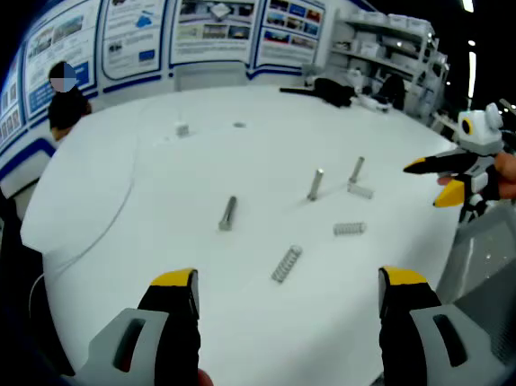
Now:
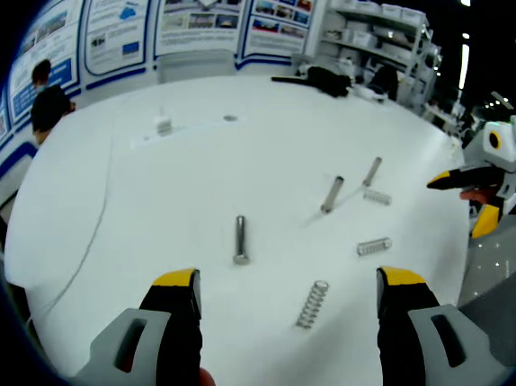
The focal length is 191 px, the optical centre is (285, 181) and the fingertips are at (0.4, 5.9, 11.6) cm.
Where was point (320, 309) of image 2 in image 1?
[293, 269]
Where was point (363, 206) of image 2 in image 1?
[346, 198]
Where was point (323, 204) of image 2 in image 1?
[309, 193]
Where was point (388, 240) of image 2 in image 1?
[364, 224]
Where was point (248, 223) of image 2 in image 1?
[238, 202]
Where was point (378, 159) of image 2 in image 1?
[360, 158]
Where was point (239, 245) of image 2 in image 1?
[227, 217]
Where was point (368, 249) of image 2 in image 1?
[344, 229]
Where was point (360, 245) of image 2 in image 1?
[336, 226]
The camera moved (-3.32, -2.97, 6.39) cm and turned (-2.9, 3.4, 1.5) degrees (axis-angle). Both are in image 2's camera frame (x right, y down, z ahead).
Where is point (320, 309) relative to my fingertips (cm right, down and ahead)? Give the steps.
Match in image 1: (293, 269)
Lens distortion: too large to triangulate
Depth by eye ≈ 15.7 cm
Right of the camera ≈ 3.5 cm
Down from the camera ≈ 12.7 cm
Offset = (right, down, depth) − fingertips = (3.5, 12.7, 15.7) − (0.4, 5.9, 11.6) = (3.1, 6.8, 4.1) cm
Would closing now pinch that exact spot? no
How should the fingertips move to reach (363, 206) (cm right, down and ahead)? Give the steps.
Match in image 1: (346, 198)
Lens distortion: too large to triangulate
Depth by eye ≈ 28.4 cm
Right of the camera ≈ 12.4 cm
Down from the camera ≈ 4.0 cm
Offset = (right, down, depth) − fingertips = (12.4, 4.0, 28.4) − (0.4, 5.9, 11.6) = (12.0, -1.9, 16.8) cm
Would closing now pinch that exact spot? no
